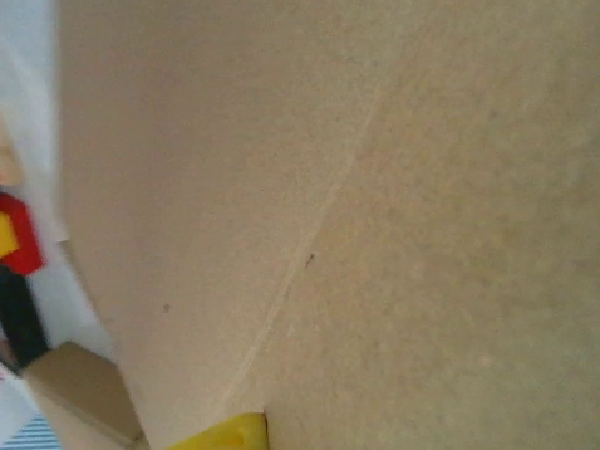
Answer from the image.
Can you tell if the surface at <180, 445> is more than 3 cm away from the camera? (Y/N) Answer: Y.
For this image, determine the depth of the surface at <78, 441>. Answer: ~42.4 cm.
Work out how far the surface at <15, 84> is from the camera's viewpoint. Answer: ~30.6 cm.
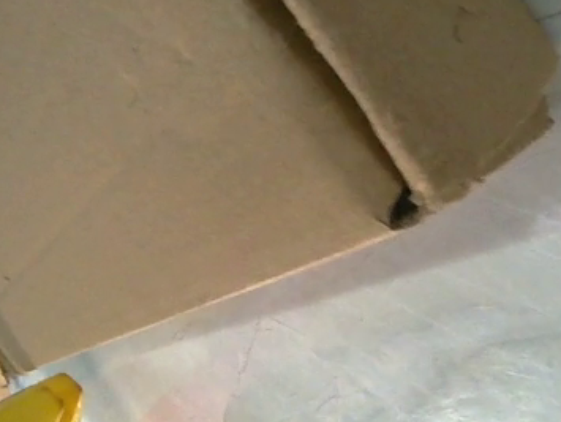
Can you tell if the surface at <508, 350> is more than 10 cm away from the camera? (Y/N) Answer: Y.
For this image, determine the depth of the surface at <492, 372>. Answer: ~17.8 cm.
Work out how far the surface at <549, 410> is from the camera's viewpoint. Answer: ~17.3 cm.
